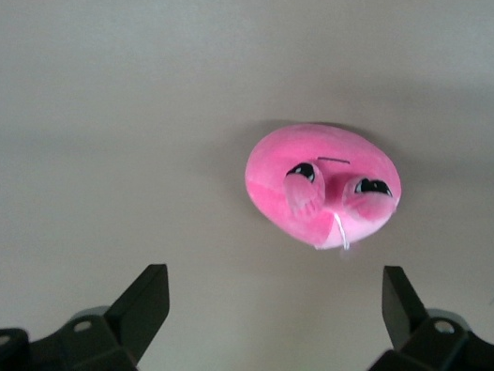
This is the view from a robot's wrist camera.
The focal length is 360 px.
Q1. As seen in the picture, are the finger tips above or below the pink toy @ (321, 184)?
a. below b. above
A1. a

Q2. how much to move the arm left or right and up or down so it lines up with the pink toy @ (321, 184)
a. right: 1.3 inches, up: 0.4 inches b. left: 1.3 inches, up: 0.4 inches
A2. a

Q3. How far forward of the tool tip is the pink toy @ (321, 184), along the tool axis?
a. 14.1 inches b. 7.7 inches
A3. b

